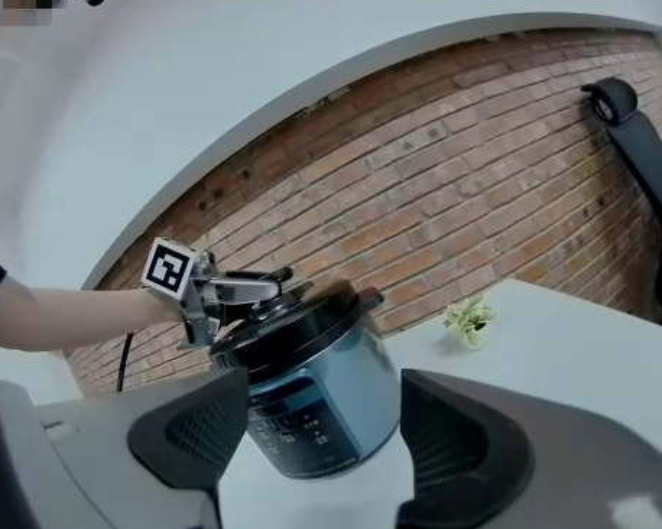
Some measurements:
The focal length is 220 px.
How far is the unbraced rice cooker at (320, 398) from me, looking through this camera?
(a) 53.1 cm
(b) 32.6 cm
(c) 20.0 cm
c
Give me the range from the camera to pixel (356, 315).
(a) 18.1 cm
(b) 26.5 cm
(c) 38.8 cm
b
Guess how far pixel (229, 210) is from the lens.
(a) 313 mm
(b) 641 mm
b
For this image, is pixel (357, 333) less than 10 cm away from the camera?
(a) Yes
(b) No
b
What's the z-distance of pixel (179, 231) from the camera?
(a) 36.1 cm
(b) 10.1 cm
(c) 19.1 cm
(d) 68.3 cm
d
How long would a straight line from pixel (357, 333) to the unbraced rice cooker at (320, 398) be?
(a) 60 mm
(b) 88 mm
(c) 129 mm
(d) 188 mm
b
